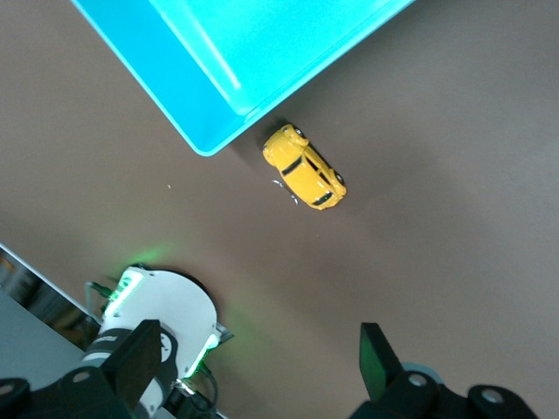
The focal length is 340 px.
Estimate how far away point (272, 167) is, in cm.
40.2
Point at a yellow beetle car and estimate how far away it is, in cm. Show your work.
Position in the image: (309, 176)
Endpoints: (273, 134), (334, 204)
Apparent size = √((334 - 273)² + (204 - 134)²) = 93 px
Actual size ≈ 10.3 cm
Distance = focal length · actual size / apparent size = 340 · 10.3 / 93 = 37.7 cm
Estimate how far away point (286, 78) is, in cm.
35.0
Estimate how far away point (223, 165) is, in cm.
41.4
